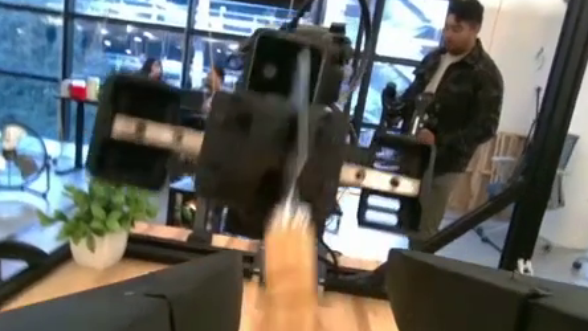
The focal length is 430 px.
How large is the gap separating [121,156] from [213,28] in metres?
4.32

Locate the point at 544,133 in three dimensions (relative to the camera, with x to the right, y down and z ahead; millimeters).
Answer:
(379, -48, 665)

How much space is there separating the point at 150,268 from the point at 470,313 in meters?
0.70

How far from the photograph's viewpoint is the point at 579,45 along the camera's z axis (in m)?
0.65

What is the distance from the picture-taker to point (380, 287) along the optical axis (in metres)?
0.72

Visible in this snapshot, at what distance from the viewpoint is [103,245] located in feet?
2.11

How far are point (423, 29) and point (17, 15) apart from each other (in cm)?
399.5

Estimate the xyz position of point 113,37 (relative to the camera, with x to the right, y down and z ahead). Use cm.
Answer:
(-182.3, -128.2, 433.4)

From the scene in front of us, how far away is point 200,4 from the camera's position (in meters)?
4.27

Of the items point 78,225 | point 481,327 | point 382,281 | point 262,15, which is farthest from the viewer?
point 262,15

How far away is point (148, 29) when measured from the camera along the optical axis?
431.5cm

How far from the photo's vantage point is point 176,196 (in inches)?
102.10

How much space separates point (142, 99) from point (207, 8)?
4.37 metres

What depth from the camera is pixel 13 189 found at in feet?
11.46

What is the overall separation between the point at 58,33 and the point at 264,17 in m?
2.08

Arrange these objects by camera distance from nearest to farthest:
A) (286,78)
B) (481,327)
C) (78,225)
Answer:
(481,327) → (286,78) → (78,225)

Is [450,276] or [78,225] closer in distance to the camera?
[450,276]

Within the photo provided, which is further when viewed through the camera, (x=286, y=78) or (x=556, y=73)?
(x=556, y=73)

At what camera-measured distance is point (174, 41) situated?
4315mm

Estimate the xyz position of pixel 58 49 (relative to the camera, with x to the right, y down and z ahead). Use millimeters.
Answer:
(-2382, -1170, 4321)

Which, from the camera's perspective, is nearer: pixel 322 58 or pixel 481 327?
pixel 481 327

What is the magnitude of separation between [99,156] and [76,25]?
4.82 metres

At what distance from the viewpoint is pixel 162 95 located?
9.31 inches
